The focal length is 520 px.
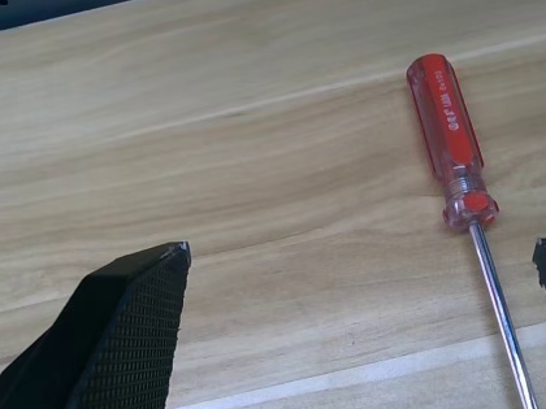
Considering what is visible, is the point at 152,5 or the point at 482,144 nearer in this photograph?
the point at 482,144

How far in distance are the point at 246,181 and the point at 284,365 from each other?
0.295 ft

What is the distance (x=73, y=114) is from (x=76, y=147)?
0.023 m

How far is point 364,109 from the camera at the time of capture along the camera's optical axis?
0.843 feet

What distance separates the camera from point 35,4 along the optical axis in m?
0.337

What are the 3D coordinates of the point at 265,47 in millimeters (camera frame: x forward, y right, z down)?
(289, -4, -88)

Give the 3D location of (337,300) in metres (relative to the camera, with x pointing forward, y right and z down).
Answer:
(0.215, 0.027, 0.041)

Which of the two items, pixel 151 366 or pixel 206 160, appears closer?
pixel 151 366

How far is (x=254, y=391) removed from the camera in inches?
8.10

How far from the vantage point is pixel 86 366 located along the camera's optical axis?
0.064 m

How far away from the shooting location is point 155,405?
86 millimetres

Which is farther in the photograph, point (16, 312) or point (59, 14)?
point (59, 14)

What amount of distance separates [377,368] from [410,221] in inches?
2.58

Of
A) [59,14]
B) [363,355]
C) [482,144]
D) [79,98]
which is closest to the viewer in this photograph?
[363,355]

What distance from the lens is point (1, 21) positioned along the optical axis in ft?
1.135

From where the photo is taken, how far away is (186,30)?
30.8cm

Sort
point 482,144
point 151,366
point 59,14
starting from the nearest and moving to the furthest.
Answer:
point 151,366 → point 482,144 → point 59,14

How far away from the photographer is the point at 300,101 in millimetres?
267

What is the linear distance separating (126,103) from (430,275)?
7.39 inches

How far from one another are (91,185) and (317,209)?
0.387ft

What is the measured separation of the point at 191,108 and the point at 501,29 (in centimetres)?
17.0

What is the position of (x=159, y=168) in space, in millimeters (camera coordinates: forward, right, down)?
(266, -57, -18)

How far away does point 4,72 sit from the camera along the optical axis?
324 millimetres
